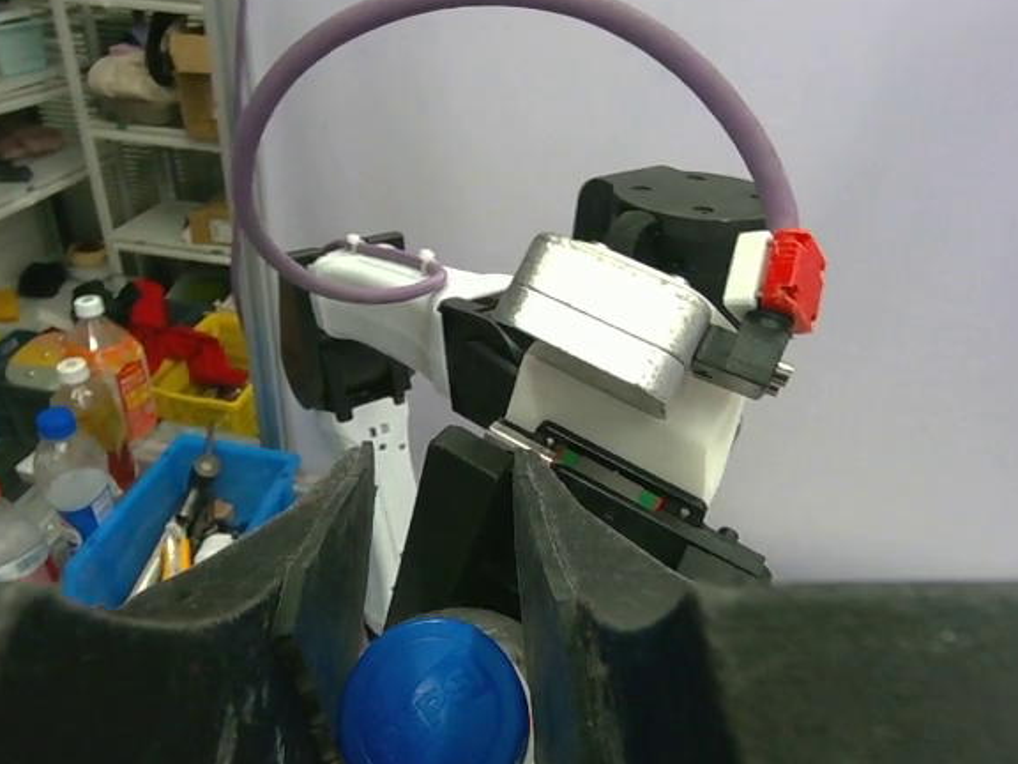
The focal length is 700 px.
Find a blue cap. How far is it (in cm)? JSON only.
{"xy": [433, 718], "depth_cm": 9.8}
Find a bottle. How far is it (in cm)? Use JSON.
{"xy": [2, 542], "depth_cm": 67.5}
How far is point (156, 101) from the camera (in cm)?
216.1
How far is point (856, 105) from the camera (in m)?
0.571
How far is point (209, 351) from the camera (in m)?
2.217
